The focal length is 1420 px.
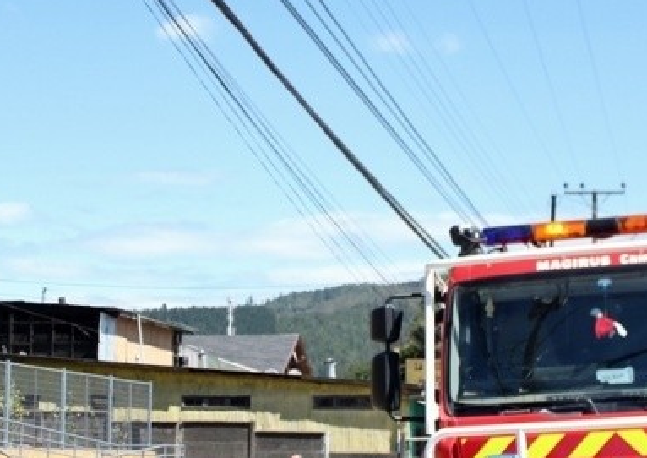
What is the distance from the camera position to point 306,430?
4484 cm

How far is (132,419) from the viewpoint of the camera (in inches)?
1373

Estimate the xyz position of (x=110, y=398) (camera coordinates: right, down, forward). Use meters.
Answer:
(-4.89, 3.89, 32.47)

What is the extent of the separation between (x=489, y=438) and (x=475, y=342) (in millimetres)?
766

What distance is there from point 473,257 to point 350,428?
1370 inches

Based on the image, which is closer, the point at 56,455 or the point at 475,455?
the point at 475,455

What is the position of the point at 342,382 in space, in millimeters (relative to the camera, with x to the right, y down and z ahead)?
(561, 4735, 44091)

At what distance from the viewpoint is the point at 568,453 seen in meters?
8.83

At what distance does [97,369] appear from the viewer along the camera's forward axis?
45.3m

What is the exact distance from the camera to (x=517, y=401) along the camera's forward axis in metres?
9.22

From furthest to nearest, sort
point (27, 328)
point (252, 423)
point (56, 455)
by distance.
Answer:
point (27, 328) > point (252, 423) > point (56, 455)

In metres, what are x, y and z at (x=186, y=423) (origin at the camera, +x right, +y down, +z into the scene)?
(-3.83, 5.46, 39.81)

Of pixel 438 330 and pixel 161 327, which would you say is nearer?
pixel 438 330

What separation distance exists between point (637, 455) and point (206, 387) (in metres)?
37.4

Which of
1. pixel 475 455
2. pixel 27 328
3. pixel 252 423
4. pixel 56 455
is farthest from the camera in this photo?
pixel 27 328

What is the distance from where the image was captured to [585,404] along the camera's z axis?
9044 mm

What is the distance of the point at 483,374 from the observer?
9416 millimetres

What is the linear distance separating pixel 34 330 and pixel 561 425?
43779mm

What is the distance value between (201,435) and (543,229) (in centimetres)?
3055

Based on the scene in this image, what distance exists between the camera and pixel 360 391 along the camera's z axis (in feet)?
146

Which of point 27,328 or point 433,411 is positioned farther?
point 27,328

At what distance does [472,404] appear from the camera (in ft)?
30.6

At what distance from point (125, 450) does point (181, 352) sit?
108 ft
